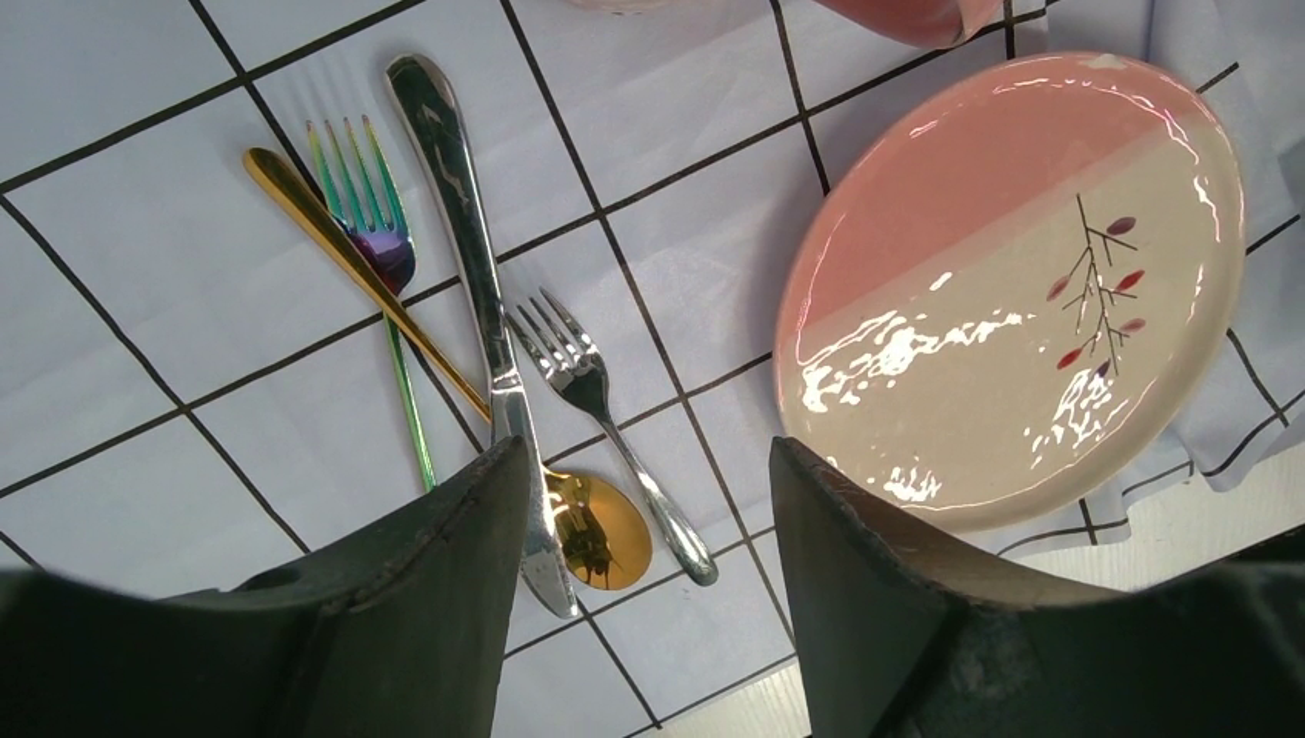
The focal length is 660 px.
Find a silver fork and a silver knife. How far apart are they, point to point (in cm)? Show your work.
Silver fork: at (573, 368), depth ≈ 25.5 cm
Silver knife: at (419, 83), depth ≈ 20.7 cm
Offset in the image plane ≈ 9.9 cm
Depth offset = 25.5 − 20.7 = 4.8 cm
Distance = √(offset in the image plane² + depth offset²) = √(9.9² + 4.8²) = 11.0 cm
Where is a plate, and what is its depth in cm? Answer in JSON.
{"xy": [1017, 275], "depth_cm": 27.4}
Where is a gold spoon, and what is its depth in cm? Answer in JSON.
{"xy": [605, 537], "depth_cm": 28.1}
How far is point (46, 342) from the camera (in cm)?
21.5
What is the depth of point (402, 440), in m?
0.25
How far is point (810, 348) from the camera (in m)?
0.27
